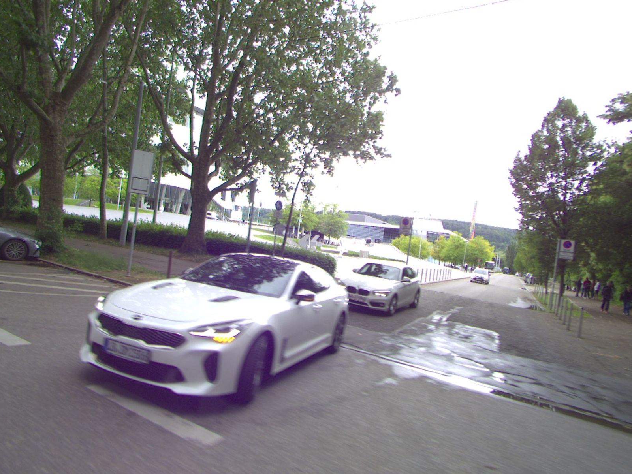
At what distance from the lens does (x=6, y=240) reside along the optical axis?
1157 centimetres

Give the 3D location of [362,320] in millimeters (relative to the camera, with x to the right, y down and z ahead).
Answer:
(1176, 2045, 9835)

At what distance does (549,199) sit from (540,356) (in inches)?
609

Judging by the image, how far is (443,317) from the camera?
40.2 ft

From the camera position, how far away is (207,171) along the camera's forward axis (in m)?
20.2

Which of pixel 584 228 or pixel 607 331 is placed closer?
pixel 607 331

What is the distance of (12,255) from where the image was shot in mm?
11715

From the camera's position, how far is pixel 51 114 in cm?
1377

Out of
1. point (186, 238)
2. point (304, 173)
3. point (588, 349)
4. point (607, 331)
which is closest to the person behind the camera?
point (588, 349)

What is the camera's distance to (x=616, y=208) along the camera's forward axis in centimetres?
2345

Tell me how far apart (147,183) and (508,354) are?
10.3 m

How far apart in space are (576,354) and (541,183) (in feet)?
50.4

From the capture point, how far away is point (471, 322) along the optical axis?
12.0 metres

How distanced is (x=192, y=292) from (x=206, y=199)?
16.8 metres

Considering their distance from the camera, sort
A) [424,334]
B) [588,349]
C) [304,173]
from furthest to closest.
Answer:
[304,173] → [588,349] → [424,334]

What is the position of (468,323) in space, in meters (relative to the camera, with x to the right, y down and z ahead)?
(4.61, 2.52, 11.83)

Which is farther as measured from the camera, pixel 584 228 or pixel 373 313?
pixel 584 228

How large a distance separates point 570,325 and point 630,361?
426 centimetres

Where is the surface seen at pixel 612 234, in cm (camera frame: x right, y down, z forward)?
(1629, -10, 2181)

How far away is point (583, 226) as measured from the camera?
21.4 m

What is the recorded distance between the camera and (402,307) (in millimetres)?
12858

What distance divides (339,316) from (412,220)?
16.6m
